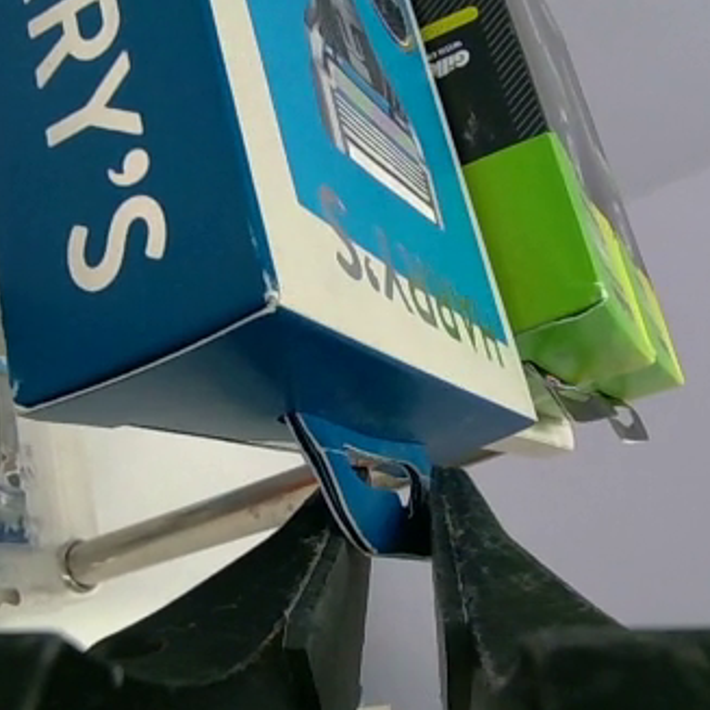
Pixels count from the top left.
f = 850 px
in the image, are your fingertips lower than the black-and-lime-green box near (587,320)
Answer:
yes
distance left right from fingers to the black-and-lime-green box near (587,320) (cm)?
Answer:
right by 4.2 cm
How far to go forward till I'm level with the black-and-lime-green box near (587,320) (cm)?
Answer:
about 5.4 cm
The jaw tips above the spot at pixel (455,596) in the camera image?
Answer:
yes
